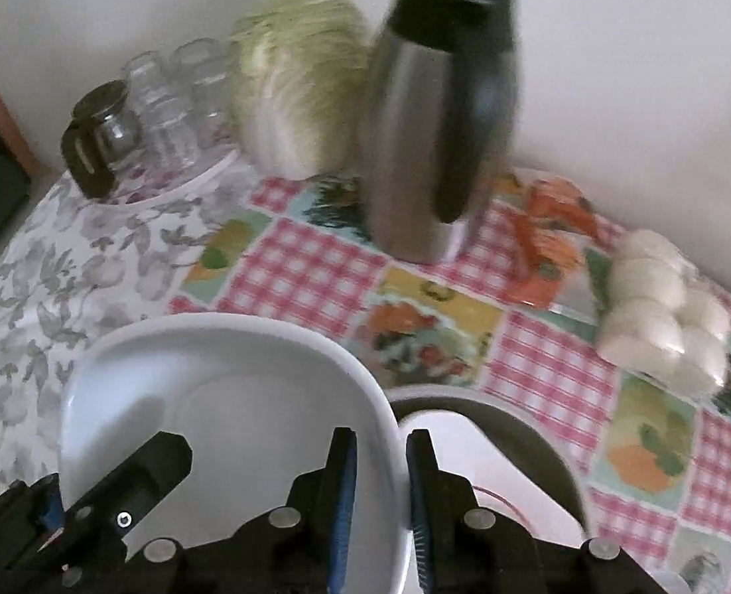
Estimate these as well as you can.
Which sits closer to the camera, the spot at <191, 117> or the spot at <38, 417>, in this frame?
Looking at the spot at <191, 117> and the spot at <38, 417>, what sits nearer the lens is the spot at <38, 417>.
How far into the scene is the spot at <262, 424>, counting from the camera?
The spot at <262, 424> appears at a camera distance of 146 millimetres.
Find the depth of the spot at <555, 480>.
The distance from the camera to the spot at <555, 480> comes out to 240 millimetres.
